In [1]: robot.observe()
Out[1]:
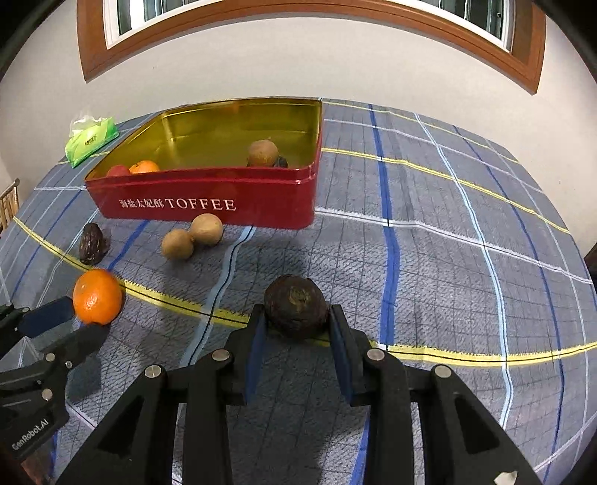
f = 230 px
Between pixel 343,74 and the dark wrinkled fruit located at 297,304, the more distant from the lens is pixel 343,74.
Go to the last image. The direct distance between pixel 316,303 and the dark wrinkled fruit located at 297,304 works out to 1.0cm.
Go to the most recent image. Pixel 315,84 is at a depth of 47.6cm.
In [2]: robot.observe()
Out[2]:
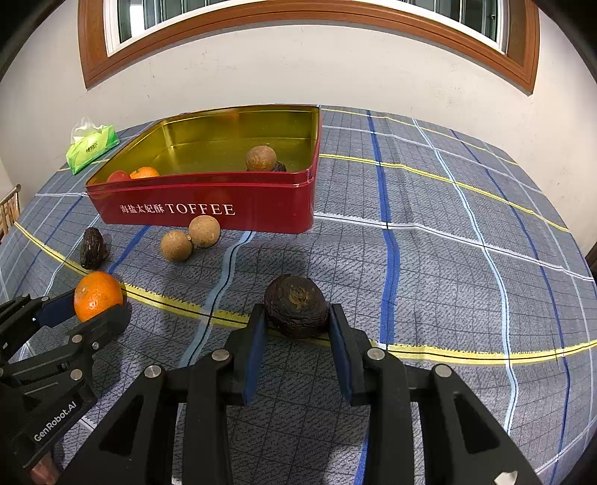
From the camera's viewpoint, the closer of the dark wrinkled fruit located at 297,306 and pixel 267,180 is the dark wrinkled fruit located at 297,306.
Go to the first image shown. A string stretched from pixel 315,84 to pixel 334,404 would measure 63.8cm.
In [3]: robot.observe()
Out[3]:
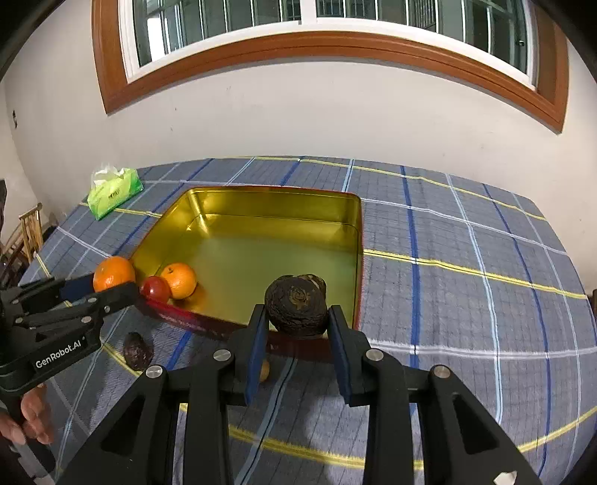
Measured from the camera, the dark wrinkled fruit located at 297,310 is 10.9cm away.
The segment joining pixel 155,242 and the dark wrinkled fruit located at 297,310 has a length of 22.5cm.
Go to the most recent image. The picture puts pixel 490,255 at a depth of 24.1cm.
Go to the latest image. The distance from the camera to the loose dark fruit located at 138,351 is 15.9cm.
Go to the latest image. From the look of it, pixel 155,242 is 24.5cm from the camera.
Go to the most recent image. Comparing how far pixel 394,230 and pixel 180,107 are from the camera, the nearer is pixel 394,230.
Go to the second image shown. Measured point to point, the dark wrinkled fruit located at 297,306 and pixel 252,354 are 3.6cm apart.
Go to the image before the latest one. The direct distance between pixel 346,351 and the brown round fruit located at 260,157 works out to 14.7cm.
